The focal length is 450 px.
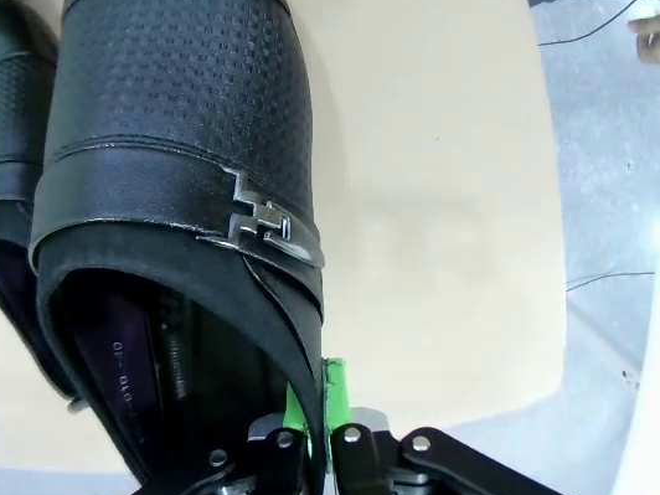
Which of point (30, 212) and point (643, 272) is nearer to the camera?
point (30, 212)

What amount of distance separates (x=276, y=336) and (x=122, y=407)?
0.054 metres

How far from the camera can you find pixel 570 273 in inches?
48.84

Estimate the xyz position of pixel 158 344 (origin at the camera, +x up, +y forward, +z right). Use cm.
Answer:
(-3.0, 13.1, -5.3)

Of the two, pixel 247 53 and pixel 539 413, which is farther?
pixel 539 413

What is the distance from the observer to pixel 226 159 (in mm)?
108

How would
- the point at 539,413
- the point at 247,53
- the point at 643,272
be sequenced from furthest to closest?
the point at 539,413, the point at 643,272, the point at 247,53

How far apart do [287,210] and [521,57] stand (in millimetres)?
216

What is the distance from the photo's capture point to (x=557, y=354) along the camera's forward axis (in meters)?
0.316

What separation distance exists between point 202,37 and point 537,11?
1.224 m

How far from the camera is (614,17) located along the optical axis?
3.323 ft

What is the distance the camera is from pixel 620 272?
124.4cm

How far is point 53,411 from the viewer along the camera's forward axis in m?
0.323

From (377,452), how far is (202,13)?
4.83 inches

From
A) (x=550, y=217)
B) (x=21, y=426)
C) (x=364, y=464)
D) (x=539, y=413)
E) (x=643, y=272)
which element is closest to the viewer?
(x=364, y=464)

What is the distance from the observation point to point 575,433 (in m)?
1.396

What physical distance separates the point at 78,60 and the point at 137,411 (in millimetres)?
103

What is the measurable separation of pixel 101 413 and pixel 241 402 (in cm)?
4.5

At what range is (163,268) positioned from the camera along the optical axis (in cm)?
9.0

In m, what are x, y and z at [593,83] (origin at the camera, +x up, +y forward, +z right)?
(0.464, 1.075, 0.752)

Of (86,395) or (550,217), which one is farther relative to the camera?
(550,217)

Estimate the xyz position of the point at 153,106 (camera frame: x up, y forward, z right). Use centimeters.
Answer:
(3.5, 10.2, -4.3)

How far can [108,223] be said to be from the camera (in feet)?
0.293
